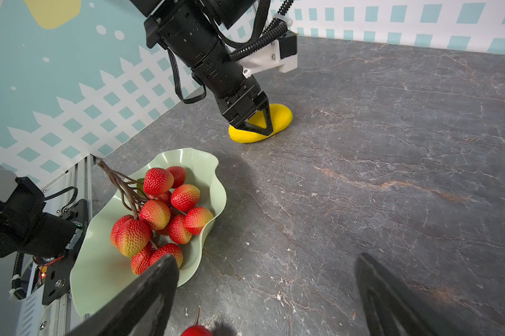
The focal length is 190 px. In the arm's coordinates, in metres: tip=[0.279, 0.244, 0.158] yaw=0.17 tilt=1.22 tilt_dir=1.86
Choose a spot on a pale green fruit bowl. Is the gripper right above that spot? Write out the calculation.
Pale green fruit bowl: at (102, 274)
Where the gripper would land: (306, 306)
Gap right in the picture: about -0.261 m
Gap up in the picture: about 0.040 m
Picture right, in the arm's axes = (cos(yaw), sin(yaw)) = (cos(0.17), sin(0.17)) = (0.986, 0.169)
Picture up, in the arm's axes = (-sin(yaw), cos(yaw)) = (-0.169, 0.986)
Move = gap right * picture right + gap up * picture up = -0.261 * (0.986, 0.169) + 0.040 * (-0.169, 0.986) = (-0.264, -0.005) m
Goal = tip + move = (0.279, 0.244) + (-0.264, -0.005) = (0.015, 0.239) m
Distance to move = sqrt((-0.264)^2 + (-0.005)^2) = 0.264 m
Lined up (within 0.02 m)? 0.264 >= 0.02, so no
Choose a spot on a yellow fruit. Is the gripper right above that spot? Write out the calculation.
Yellow fruit: at (280, 113)
Where the gripper would land: (306, 306)
Gap right in the picture: about -0.001 m
Gap up in the picture: about 0.269 m
Picture right, in the arm's axes = (cos(yaw), sin(yaw)) = (cos(0.17), sin(0.17)) = (0.986, 0.169)
Picture up, in the arm's axes = (-sin(yaw), cos(yaw)) = (-0.169, 0.986)
Move = gap right * picture right + gap up * picture up = -0.001 * (0.986, 0.169) + 0.269 * (-0.169, 0.986) = (-0.046, 0.265) m
Goal = tip + move = (0.279, 0.244) + (-0.046, 0.265) = (0.233, 0.509) m
Distance to move = sqrt((-0.046)^2 + 0.265^2) = 0.269 m
Lined up (within 0.02 m)? 0.269 >= 0.02, so no
